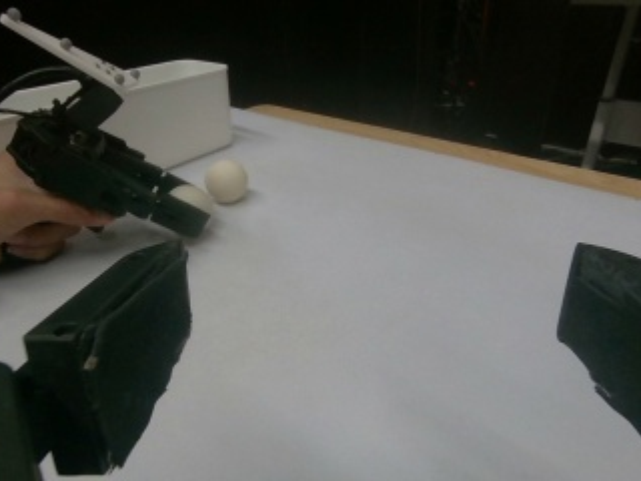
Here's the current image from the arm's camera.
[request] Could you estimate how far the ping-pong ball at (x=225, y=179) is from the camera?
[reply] Looks like 39.7 cm.
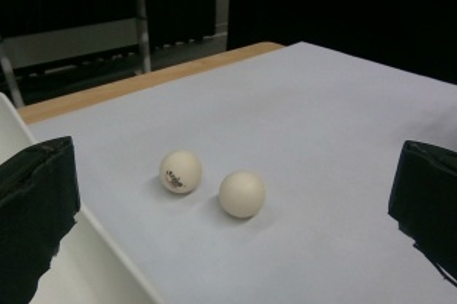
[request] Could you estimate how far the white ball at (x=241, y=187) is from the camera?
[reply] Looks like 26.0 cm.
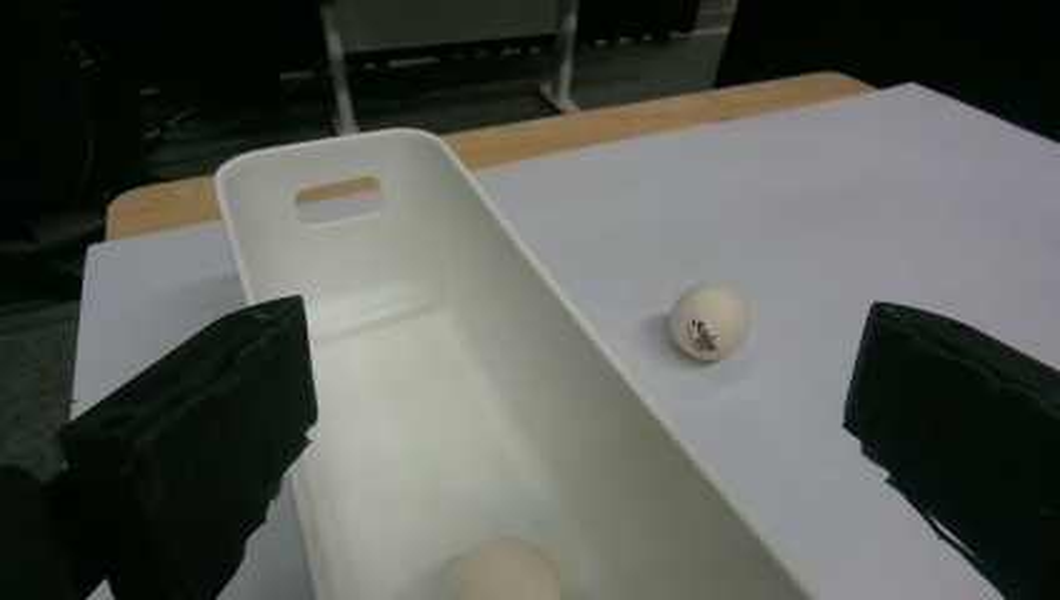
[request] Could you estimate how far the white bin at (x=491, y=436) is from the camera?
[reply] Looks like 24.9 cm.
